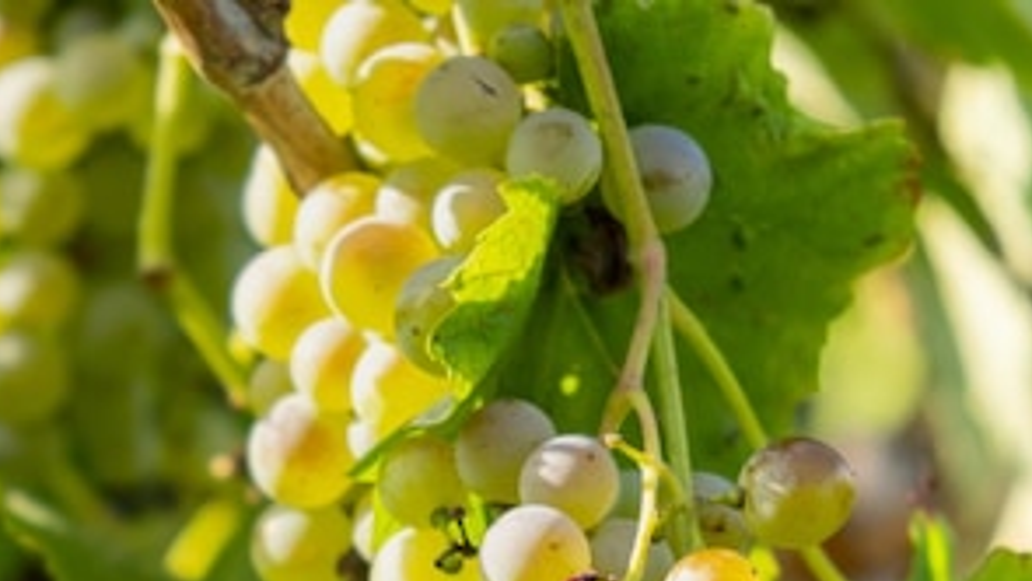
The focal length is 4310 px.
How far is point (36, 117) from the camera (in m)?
0.634
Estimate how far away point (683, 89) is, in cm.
53.1
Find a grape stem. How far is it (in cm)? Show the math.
Pixel: (159, 229)
Edges: (159, 47), (232, 400)
Apparent span = √((232 - 159)² + (400 - 47)²) = 360 px
Real span ≈ 5.0 cm
Depth = focal length · real span / apparent span = 4310 · 5.0 / 360 = 59.9 cm
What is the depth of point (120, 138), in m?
0.652
